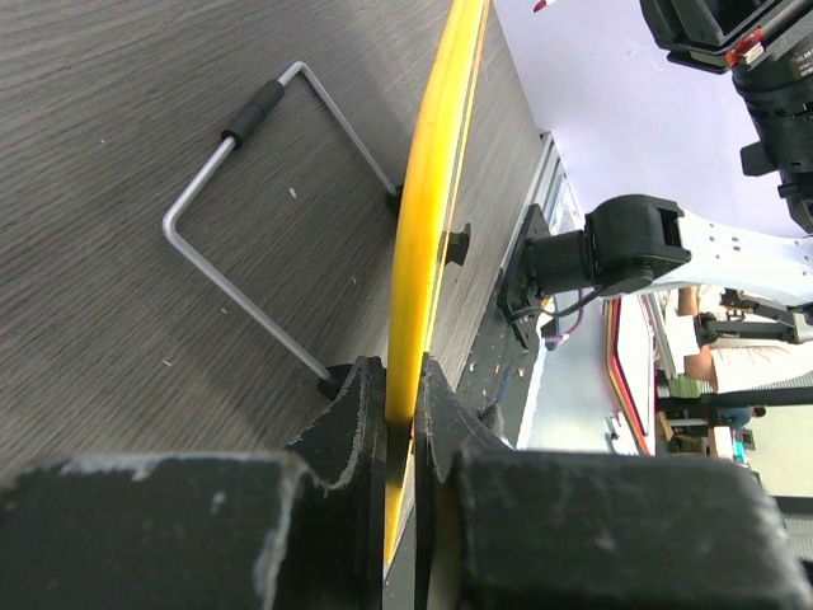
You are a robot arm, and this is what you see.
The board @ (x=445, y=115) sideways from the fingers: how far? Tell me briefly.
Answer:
Probably 0.01 m right.
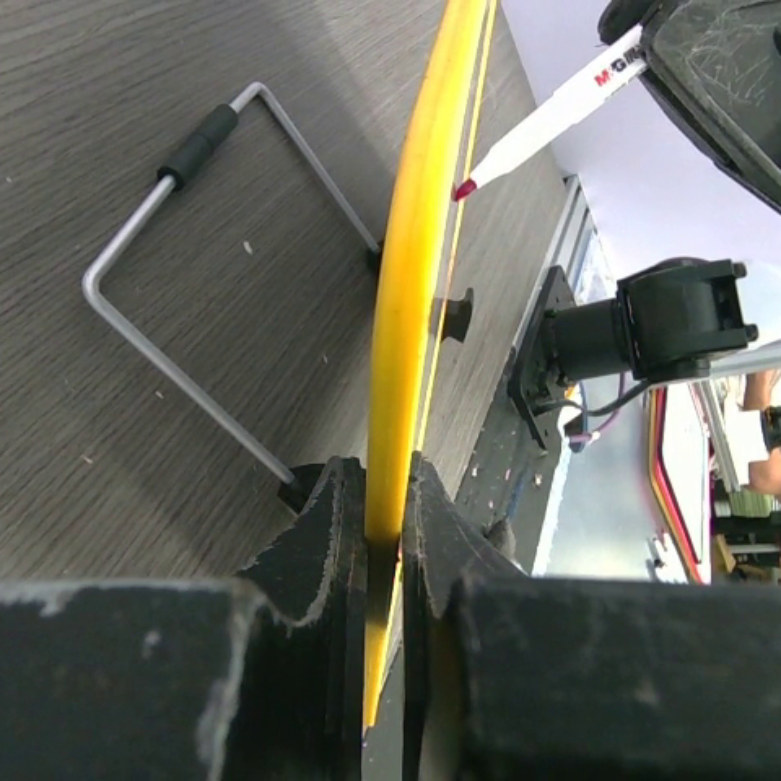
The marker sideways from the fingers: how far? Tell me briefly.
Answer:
Probably 0.06 m right.
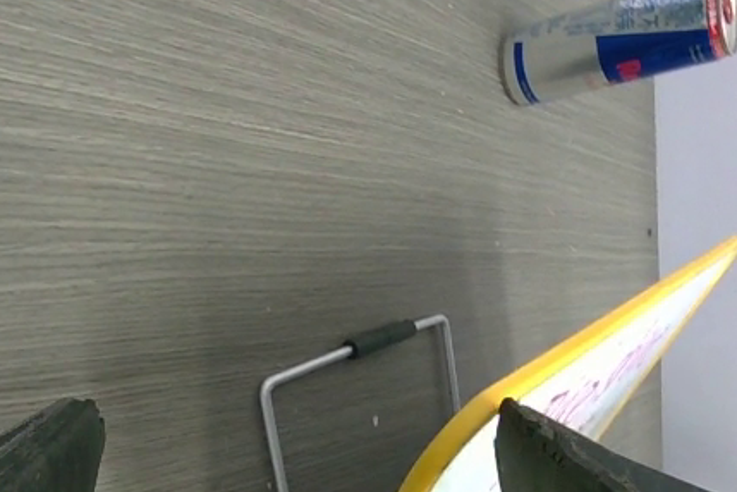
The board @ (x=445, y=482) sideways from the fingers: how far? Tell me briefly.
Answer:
Probably 0.04 m right.
